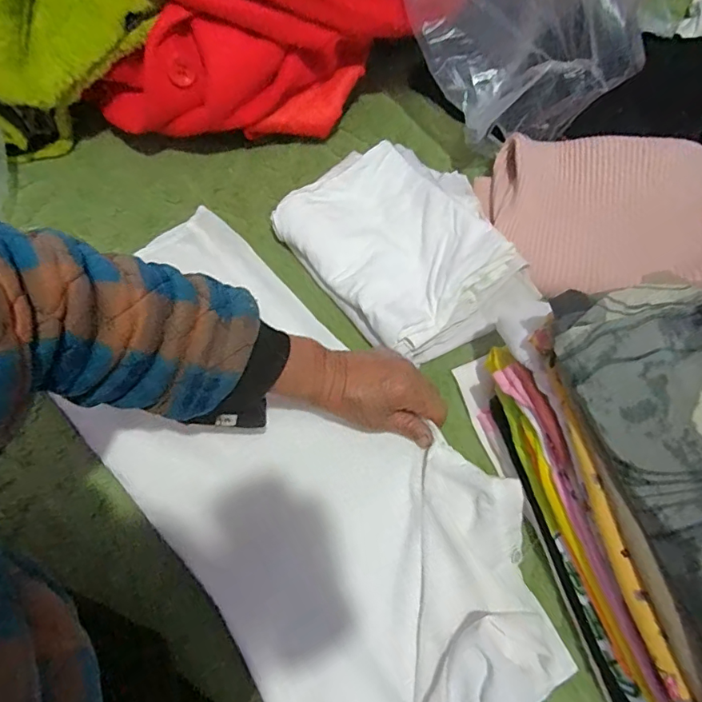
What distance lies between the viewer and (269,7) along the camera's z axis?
0.50 meters

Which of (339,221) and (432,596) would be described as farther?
(339,221)

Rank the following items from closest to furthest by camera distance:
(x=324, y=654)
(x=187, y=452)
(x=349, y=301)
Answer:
(x=324, y=654)
(x=187, y=452)
(x=349, y=301)

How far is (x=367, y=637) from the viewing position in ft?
1.26

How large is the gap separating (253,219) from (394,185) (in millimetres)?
171

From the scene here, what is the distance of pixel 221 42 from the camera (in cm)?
52.3

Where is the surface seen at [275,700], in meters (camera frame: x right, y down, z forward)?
(-0.058, 0.267, 0.378)

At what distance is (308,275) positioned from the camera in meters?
0.54

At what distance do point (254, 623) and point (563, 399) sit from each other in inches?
11.70

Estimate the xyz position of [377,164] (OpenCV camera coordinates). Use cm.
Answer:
(3.0, -21.2, 56.3)

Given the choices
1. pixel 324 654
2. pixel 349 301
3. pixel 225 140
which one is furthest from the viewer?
pixel 225 140

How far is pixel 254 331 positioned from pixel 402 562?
0.730 ft

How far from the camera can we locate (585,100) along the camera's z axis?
50.4cm

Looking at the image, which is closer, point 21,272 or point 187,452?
point 21,272

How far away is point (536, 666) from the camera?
36.1 cm

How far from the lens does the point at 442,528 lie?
40.4cm

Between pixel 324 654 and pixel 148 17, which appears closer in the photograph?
pixel 324 654

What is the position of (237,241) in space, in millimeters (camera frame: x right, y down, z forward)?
(-128, -122, 555)

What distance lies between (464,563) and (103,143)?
61.7 cm

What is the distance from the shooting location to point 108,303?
0.918 ft

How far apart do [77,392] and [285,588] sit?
8.91 inches

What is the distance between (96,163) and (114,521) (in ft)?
1.38

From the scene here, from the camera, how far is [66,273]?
0.865ft
